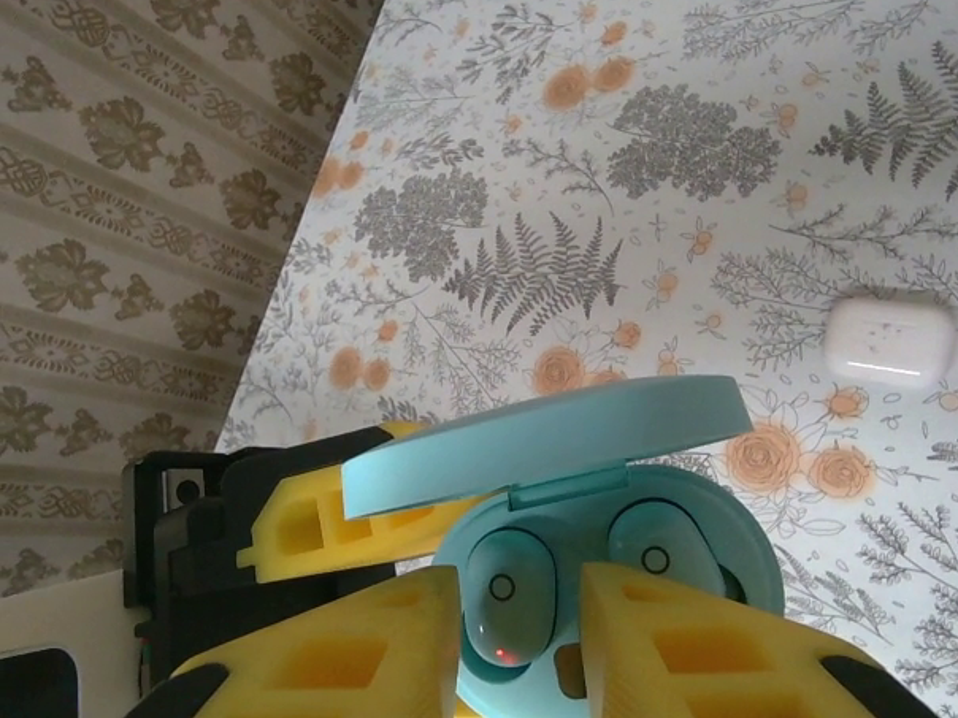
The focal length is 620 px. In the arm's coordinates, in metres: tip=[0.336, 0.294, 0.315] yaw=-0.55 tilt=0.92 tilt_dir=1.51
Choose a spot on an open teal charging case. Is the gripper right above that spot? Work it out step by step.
Open teal charging case: pixel (749, 561)
Going straight down, the gripper lands at: (528, 591)
Error right in the picture ≈ 0.029 m
Error up in the picture ≈ 0.004 m
Picture right, in the arm's axes = (cos(yaw), sin(yaw)) = (cos(-0.55), sin(-0.55)) = (0.853, -0.523)
Picture up, in the arm's axes = (-sin(yaw), cos(yaw)) = (0.523, 0.853)
Move = error right × picture right + error up × picture up = 0.029 × (0.853, -0.523) + 0.004 × (0.523, 0.853) = (0.027, -0.012) m
New position = tip + move = (0.336, 0.294) + (0.027, -0.012) = (0.363, 0.282) m
Distance to move = √(0.027² + (-0.012)²) = 0.030 m
Lined up (within 0.02 m)? 0.030 ≥ 0.02, so no
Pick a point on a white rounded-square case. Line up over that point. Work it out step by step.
White rounded-square case: pixel (889, 338)
Going straight down, the gripper lands at: (528, 591)
Error right in the picture ≈ 0.061 m
Error up in the picture ≈ 0.115 m
Picture right, in the arm's axes = (cos(yaw), sin(yaw)) = (cos(-0.55), sin(-0.55)) = (0.853, -0.523)
Picture up, in the arm's axes = (-sin(yaw), cos(yaw)) = (0.523, 0.853)
Move = error right × picture right + error up × picture up = 0.061 × (0.853, -0.523) + 0.115 × (0.523, 0.853) = (0.112, 0.066) m
New position = tip + move = (0.336, 0.294) + (0.112, 0.066) = (0.448, 0.360) m
Distance to move = √(0.112² + 0.066²) = 0.130 m
Already lined up (within 0.02 m)? 0.130 ≥ 0.02, so no
